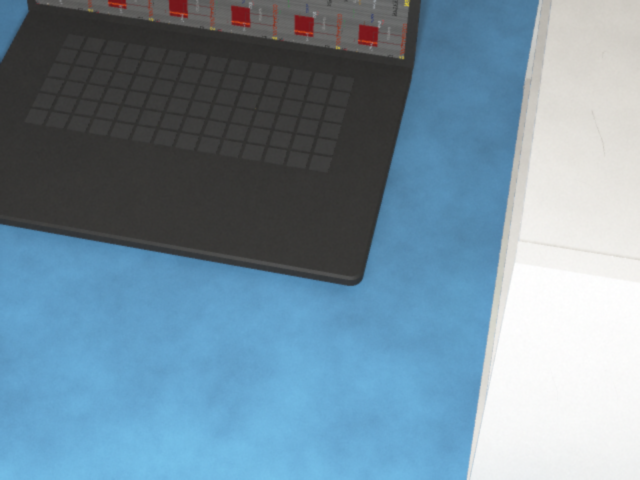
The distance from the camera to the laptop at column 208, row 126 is 104 cm.
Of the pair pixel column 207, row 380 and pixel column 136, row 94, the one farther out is pixel column 136, row 94.
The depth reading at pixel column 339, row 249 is 96 cm.
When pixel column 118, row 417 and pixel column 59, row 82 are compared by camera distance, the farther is pixel column 59, row 82.
